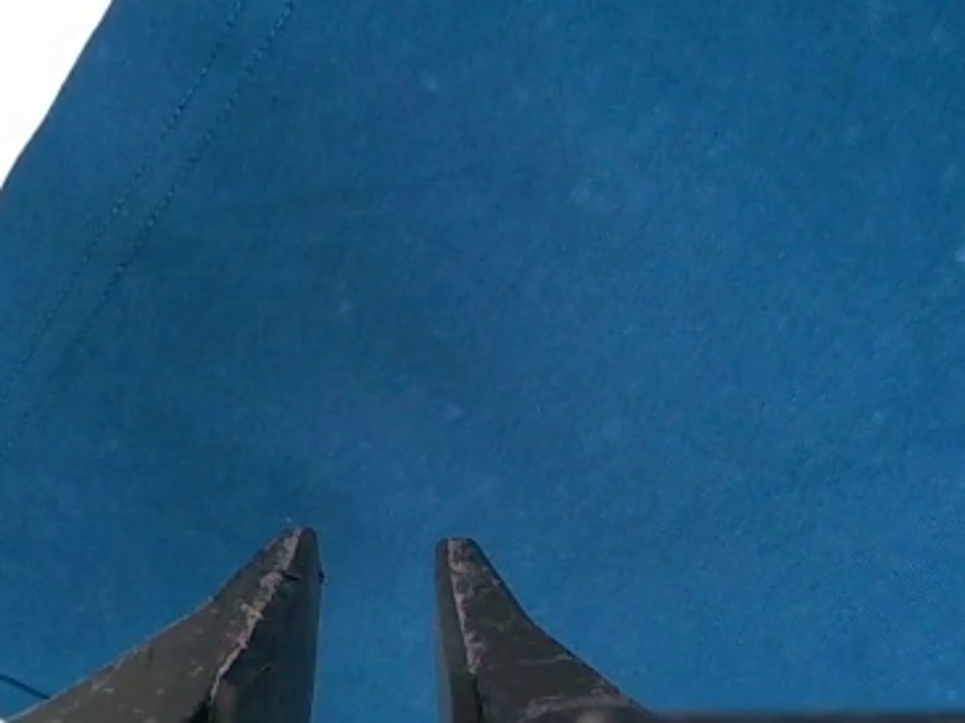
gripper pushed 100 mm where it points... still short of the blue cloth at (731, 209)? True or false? false
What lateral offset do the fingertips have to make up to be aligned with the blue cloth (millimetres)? right 59 mm
